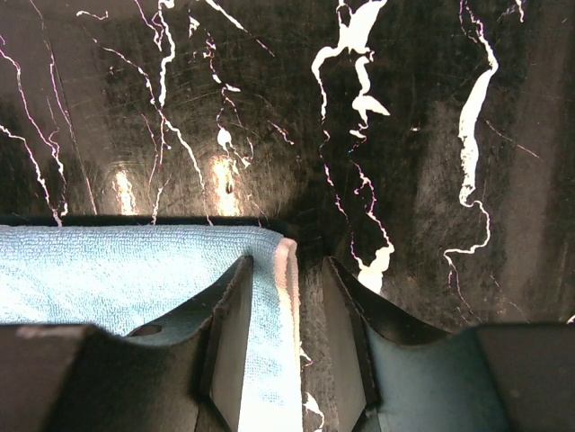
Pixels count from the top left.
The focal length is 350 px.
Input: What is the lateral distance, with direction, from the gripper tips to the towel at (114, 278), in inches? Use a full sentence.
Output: The left/right gap between the gripper fingers and the towel at (114, 278) measures 3.1 in left.
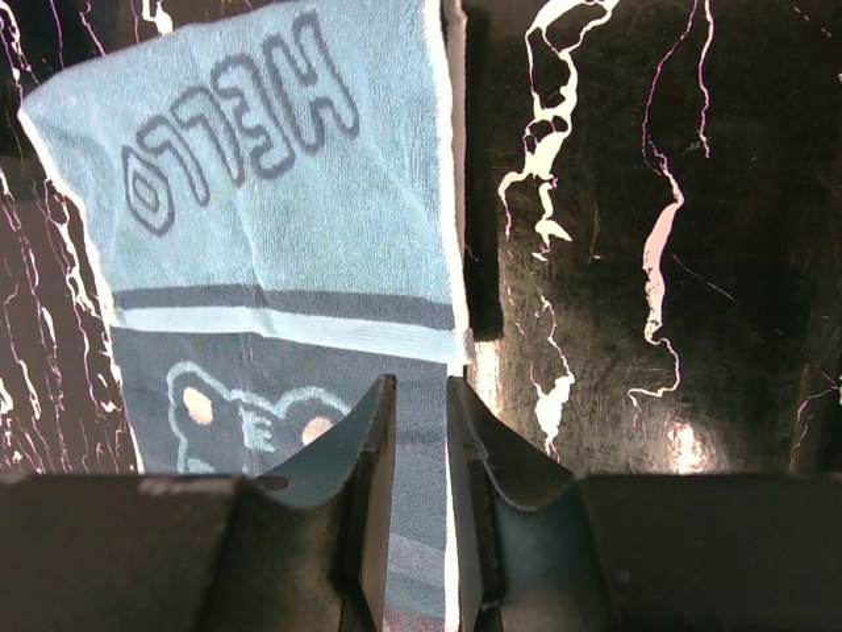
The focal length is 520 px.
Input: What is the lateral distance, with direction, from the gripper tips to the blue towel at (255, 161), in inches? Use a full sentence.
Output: The left/right gap between the gripper fingers and the blue towel at (255, 161) measures 2.8 in left.
